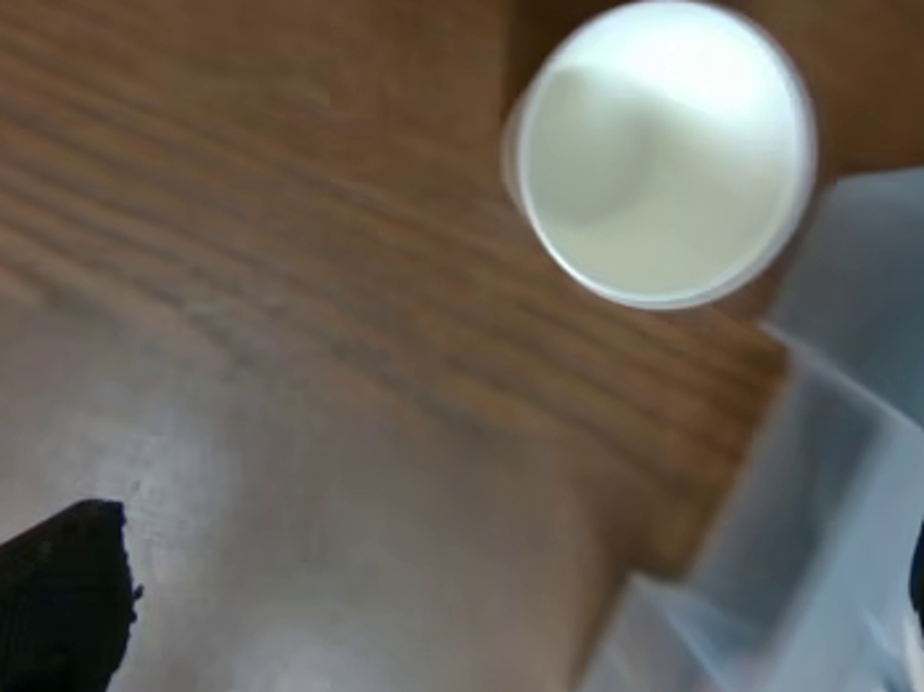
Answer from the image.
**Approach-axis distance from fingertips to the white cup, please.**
16.1 cm

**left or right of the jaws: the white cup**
right

